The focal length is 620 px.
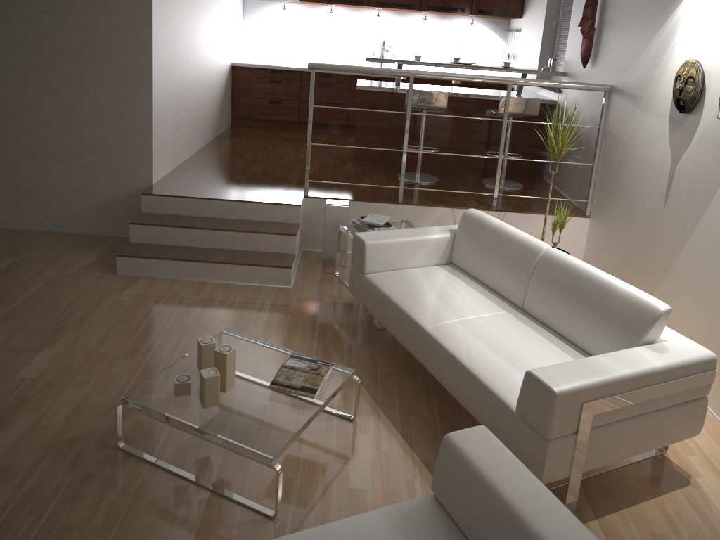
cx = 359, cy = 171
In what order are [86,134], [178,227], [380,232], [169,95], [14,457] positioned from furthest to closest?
[169,95] > [86,134] > [178,227] > [380,232] > [14,457]

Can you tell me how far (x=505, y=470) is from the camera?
1.77 metres

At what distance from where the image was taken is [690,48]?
11.9 ft

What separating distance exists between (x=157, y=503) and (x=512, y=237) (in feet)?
7.05

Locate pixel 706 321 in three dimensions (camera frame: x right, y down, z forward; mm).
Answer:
(1838, 796, 3262)

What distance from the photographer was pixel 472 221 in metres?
3.75

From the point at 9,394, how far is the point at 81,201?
7.44 feet

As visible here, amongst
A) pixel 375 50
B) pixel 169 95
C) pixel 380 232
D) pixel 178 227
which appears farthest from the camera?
pixel 375 50

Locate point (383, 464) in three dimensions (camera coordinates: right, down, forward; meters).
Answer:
(0.10, 1.24, 2.60)

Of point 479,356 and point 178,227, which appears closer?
point 479,356

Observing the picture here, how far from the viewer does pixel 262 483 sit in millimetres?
2443

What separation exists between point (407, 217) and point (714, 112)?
233cm

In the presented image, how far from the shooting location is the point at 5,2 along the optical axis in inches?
180

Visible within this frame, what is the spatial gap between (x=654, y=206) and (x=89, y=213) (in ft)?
13.7

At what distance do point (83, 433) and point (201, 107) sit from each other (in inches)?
159

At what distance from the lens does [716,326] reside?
3173mm

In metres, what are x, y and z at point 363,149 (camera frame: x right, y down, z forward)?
(0.03, -0.22, 6.12)

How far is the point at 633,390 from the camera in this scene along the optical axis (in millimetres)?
2374

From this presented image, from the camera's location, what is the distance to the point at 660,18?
4012mm

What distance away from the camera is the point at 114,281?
4.15 m

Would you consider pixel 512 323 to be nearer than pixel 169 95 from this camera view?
Yes

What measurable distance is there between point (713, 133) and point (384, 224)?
2043 millimetres

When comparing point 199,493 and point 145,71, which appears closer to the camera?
point 199,493
